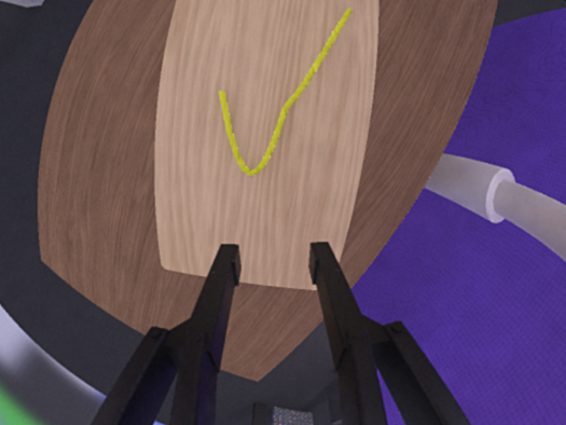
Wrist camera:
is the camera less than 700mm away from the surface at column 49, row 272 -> No.
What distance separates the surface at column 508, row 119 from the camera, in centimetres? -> 36.6cm.
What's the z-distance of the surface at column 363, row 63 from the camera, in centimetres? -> 21.2cm.
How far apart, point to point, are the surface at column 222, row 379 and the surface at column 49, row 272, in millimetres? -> 1808mm.
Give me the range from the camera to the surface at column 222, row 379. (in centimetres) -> 150.6cm.
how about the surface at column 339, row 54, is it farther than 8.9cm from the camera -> Yes.
